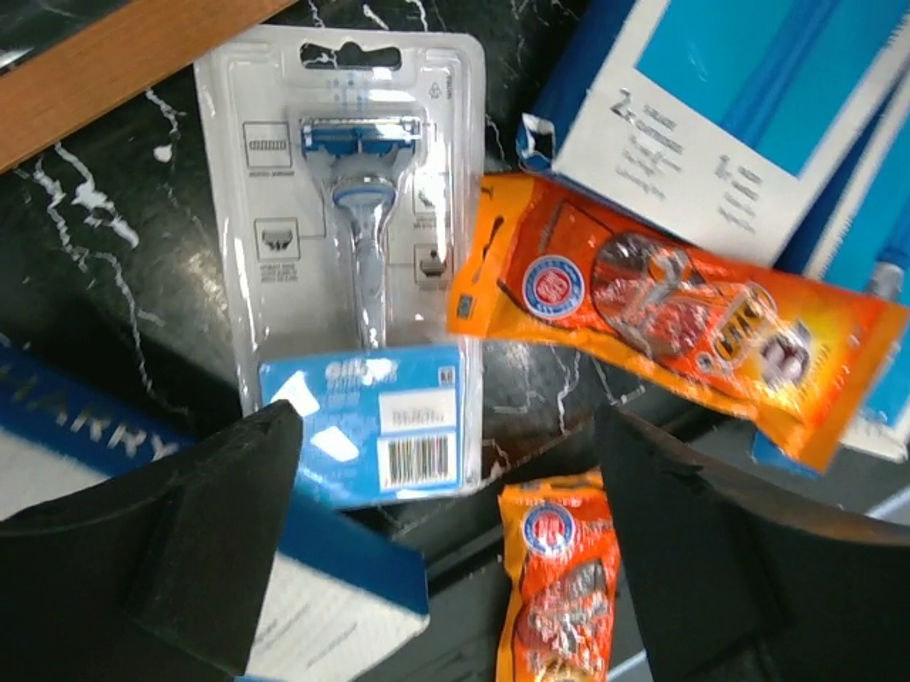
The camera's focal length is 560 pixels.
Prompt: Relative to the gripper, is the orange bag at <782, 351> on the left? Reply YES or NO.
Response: NO

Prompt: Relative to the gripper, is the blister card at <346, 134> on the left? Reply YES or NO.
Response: YES

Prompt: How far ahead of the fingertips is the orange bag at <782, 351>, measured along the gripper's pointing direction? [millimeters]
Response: about 57 millimeters

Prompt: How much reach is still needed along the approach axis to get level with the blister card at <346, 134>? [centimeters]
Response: about 10.8 centimeters

